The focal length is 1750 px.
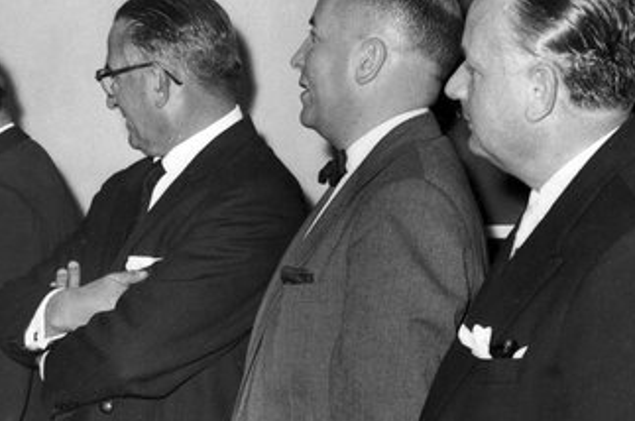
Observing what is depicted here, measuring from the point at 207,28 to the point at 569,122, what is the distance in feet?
3.34

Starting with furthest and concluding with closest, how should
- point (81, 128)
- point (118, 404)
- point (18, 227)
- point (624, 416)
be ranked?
point (81, 128) → point (18, 227) → point (118, 404) → point (624, 416)

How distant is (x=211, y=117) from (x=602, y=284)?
1144 millimetres

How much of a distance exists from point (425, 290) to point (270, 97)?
1.34m

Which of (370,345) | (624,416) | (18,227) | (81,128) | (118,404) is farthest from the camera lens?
(81,128)

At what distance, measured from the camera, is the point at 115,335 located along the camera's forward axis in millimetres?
2829

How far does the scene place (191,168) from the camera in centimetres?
303

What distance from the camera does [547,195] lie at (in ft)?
7.33

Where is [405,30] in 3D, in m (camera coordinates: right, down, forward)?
(0.13, -0.27, 2.64)

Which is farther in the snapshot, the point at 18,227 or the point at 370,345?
the point at 18,227

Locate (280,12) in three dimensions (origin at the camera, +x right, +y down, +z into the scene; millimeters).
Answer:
(-79, -417, 3701)

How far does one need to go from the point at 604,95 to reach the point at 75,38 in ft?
7.41

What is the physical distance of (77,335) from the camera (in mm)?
2901

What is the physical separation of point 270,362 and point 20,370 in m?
0.94

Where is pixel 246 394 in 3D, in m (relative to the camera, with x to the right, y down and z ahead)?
(-0.11, 0.28, 2.62)

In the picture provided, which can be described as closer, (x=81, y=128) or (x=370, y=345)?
(x=370, y=345)

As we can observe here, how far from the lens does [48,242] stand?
350 centimetres

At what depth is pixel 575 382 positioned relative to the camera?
207 centimetres

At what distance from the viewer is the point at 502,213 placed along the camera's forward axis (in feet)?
10.5

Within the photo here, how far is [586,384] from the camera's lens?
6.73 ft

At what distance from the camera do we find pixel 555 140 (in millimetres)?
2202

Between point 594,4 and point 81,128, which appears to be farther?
point 81,128

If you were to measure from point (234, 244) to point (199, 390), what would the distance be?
0.83 ft
